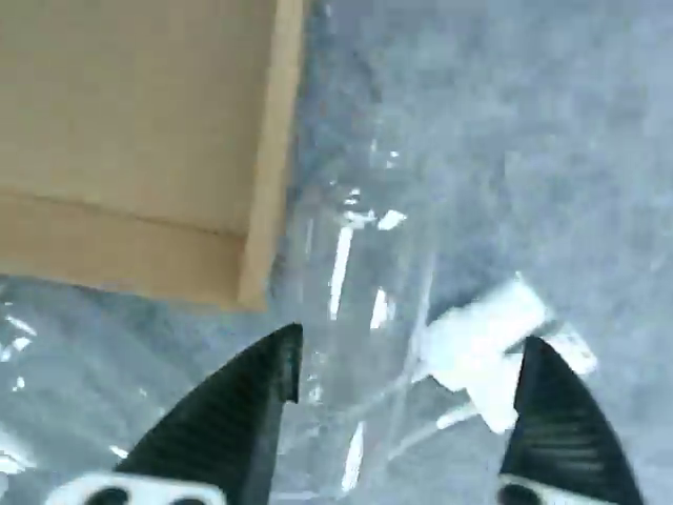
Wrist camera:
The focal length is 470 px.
If I'm looking through this camera, how far away is the surface at (123, 20)? Measure in m. approx. 0.132 metres
Q: distance between the cardboard box at (274, 137) and the uncapped bottle at (353, 285)? Measure in m. approx. 0.072 metres
If I'm looking through this camera, how far away is the uncapped bottle at (353, 285)? Measure in m. approx. 0.161 metres
How much extra distance from the camera does the surface at (148, 33) have compared with the cardboard box at (274, 137)? Measure in m. approx. 0.031 metres
distance from the surface at (148, 33) to the surface at (123, 20)? Measure in m. approx. 0.007 metres
